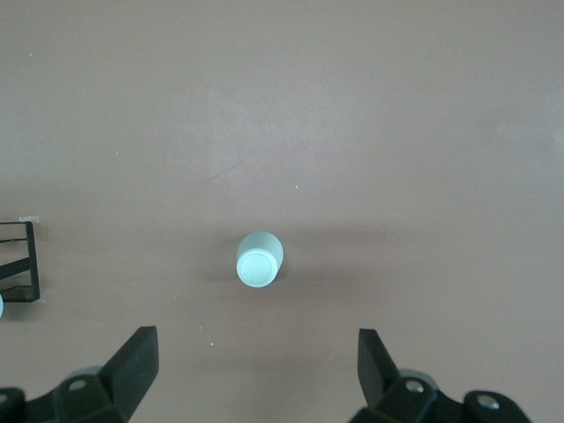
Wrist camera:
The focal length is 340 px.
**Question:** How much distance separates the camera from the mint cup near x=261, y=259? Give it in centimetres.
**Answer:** Depth: 46.5 centimetres.

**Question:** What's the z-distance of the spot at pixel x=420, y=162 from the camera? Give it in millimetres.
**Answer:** It's 536 millimetres away.

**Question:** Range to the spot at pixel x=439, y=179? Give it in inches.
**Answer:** Roughly 21.2 inches from the viewpoint.

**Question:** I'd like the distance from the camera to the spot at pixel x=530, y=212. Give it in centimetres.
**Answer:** About 54.7 centimetres from the camera.

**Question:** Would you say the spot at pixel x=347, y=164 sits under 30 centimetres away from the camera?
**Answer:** no

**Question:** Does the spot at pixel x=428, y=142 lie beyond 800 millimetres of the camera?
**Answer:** no

